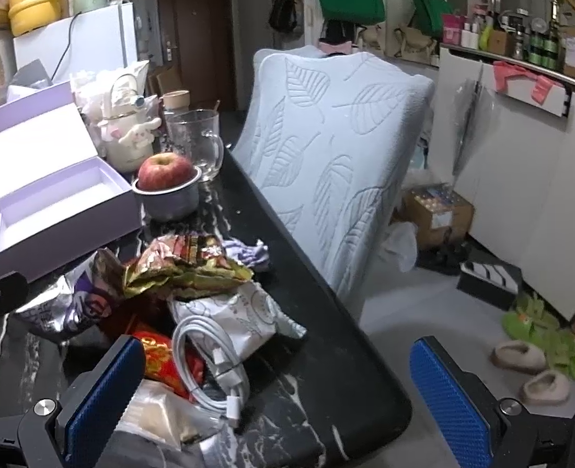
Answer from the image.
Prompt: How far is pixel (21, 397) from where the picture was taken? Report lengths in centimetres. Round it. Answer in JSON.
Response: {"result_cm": 19}

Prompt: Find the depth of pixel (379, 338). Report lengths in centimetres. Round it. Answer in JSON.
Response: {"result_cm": 114}

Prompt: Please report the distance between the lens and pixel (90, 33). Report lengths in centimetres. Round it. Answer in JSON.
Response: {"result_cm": 87}

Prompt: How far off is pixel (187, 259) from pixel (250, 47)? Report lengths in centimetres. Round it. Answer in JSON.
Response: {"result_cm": 374}

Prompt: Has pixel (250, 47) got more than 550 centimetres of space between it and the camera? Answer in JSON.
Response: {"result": false}

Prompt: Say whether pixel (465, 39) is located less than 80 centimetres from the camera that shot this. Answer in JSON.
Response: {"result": false}

